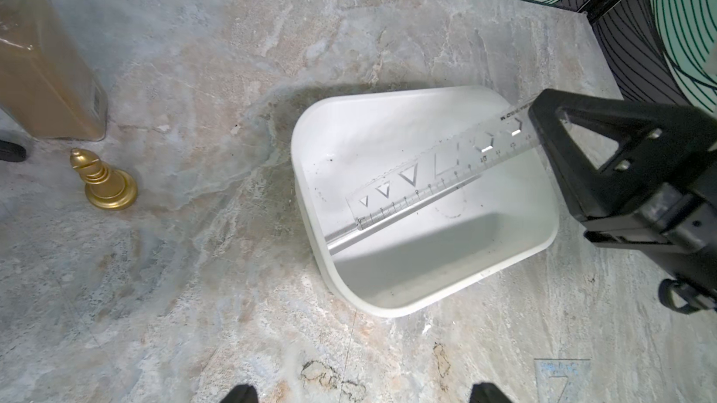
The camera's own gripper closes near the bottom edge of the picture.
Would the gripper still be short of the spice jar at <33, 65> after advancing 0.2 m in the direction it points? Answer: No
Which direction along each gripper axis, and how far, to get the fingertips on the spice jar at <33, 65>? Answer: It's 0.173 m left, 0.092 m up and 0.112 m forward in the gripper's frame.
